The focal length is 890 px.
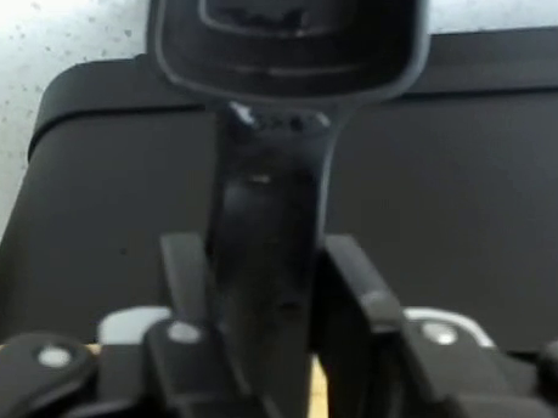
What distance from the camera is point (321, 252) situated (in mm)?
165

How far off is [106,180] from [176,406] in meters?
0.19

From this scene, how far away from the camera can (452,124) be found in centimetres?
29.5

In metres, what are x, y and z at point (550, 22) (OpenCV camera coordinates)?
(0.107, -0.076, 0.393)

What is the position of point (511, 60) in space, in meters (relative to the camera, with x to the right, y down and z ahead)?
(0.074, -0.049, 0.313)

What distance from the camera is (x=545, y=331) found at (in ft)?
0.77

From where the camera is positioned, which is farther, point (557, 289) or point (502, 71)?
point (502, 71)

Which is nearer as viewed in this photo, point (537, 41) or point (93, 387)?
point (93, 387)

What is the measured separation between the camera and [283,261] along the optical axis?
0.519 feet

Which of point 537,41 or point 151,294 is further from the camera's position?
point 537,41

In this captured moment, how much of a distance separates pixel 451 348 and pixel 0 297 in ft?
0.53

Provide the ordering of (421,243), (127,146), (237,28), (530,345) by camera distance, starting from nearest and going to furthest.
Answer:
(237,28)
(530,345)
(421,243)
(127,146)

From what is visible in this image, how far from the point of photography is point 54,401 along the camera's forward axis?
0.11 metres

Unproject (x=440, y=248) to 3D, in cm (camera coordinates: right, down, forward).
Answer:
(4.2, 1.1, 25.6)

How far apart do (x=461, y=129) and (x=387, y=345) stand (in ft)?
0.55

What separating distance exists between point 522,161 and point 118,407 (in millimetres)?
192

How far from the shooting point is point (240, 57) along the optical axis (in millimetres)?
147

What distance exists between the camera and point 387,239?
259mm

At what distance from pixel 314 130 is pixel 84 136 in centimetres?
16.8

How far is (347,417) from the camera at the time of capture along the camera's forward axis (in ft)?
0.50

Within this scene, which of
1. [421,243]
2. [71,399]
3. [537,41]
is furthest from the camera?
[537,41]

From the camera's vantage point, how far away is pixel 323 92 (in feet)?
0.48

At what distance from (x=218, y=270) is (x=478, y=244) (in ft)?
0.39
